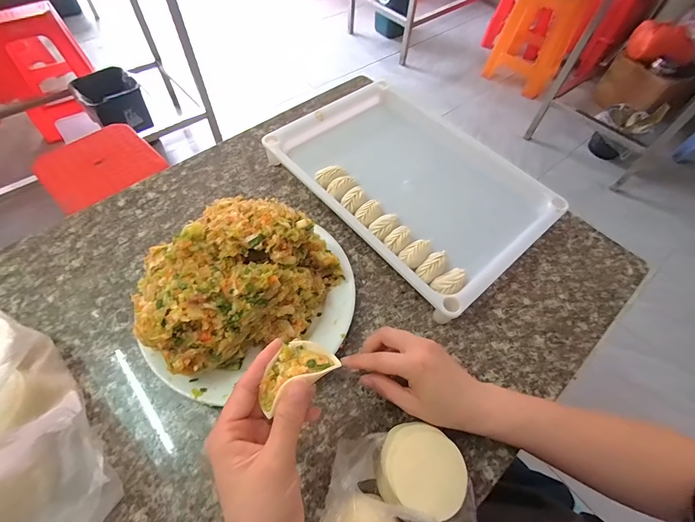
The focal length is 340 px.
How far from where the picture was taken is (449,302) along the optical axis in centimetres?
39.1

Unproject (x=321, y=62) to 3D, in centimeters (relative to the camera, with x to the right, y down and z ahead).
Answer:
(-15.8, -122.4, 211.4)

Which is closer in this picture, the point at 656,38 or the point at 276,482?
the point at 276,482

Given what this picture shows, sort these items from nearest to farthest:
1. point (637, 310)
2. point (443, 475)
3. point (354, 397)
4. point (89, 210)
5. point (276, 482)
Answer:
1. point (276, 482)
2. point (443, 475)
3. point (354, 397)
4. point (89, 210)
5. point (637, 310)

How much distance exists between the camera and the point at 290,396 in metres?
0.237

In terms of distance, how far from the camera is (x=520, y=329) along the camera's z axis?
0.425 meters

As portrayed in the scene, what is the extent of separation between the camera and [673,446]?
0.984ft

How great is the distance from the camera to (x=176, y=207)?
0.501 metres

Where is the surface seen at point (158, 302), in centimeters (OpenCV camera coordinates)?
(-17.7, 3.8, 32.0)

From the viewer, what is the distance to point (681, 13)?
1787mm

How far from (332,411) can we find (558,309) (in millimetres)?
313

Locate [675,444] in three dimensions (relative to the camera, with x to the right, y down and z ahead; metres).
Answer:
(0.287, 0.160, 0.300)

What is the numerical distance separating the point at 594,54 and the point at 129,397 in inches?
101.81

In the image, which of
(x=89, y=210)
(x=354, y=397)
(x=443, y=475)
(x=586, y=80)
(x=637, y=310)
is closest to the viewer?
(x=443, y=475)

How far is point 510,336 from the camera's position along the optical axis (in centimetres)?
42.0

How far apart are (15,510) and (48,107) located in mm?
1890

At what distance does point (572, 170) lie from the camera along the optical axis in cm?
158.6

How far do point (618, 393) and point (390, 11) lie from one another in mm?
2169

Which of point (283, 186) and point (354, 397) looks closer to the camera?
point (354, 397)

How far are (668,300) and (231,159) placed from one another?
164.2cm

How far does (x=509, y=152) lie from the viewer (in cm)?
181.0

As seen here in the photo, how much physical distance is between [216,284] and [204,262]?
0.027 meters

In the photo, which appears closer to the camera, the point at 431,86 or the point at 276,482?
the point at 276,482
